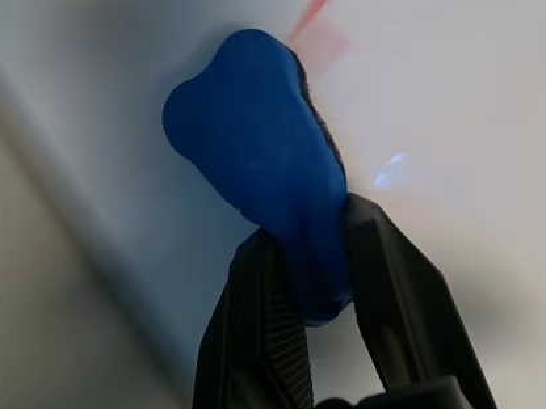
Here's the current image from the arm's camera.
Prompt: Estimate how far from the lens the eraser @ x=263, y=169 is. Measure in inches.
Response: ~4.9 in

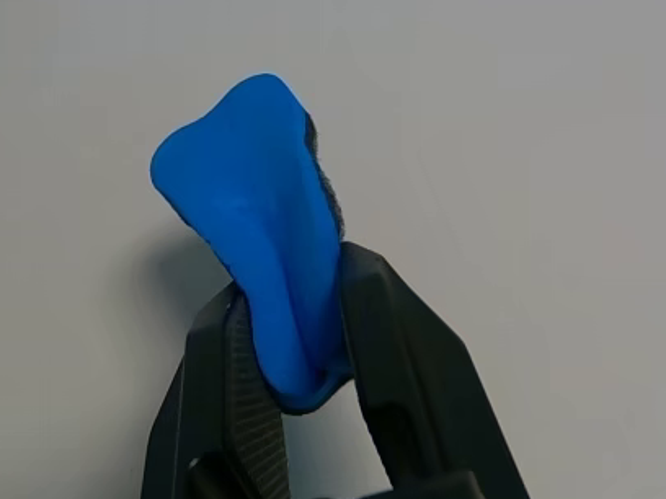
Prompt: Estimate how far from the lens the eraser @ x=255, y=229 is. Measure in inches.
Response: ~4.9 in

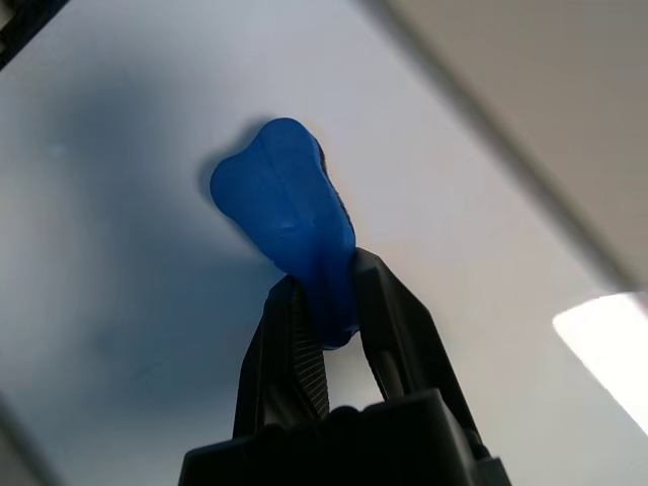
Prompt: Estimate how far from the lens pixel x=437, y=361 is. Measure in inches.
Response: ~3.3 in

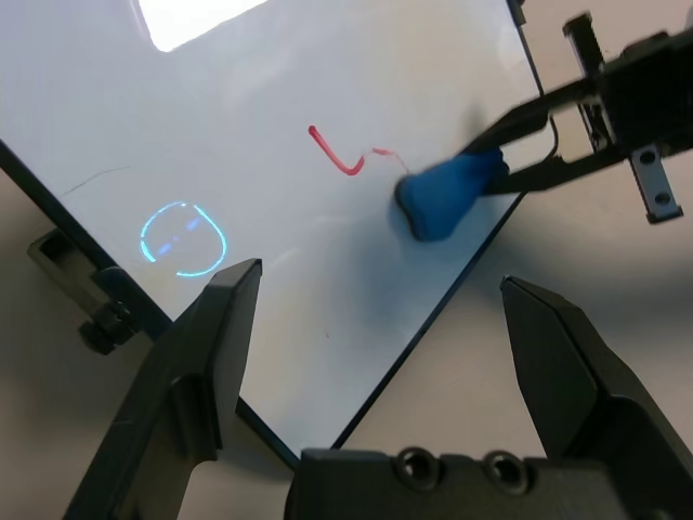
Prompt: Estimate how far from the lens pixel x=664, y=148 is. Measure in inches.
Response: ~7.7 in

